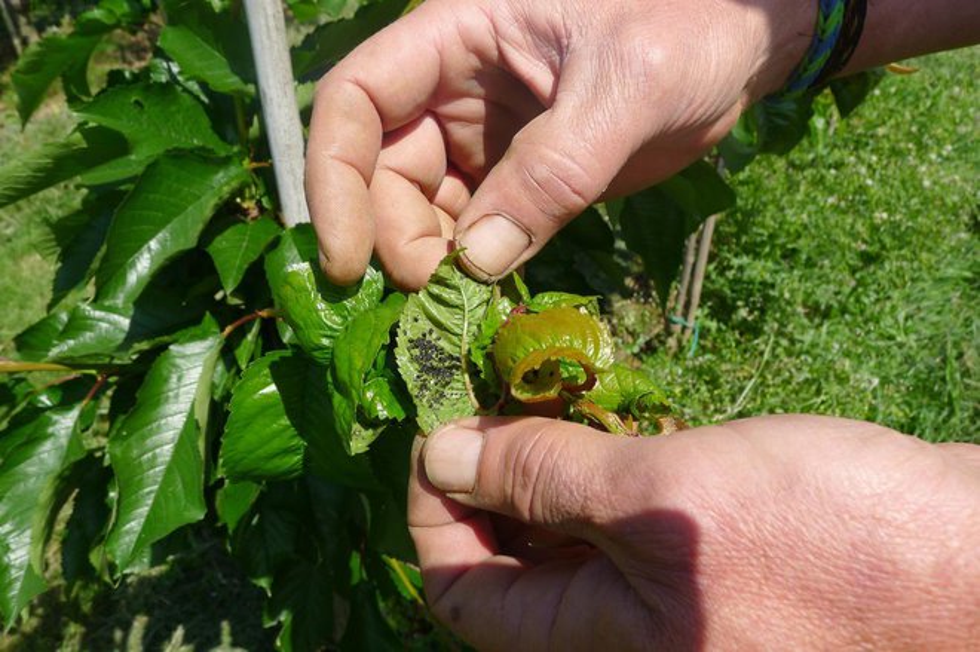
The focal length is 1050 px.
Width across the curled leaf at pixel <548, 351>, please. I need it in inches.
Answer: 1.1 inches
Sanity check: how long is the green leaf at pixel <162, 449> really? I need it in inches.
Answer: 4.3 inches
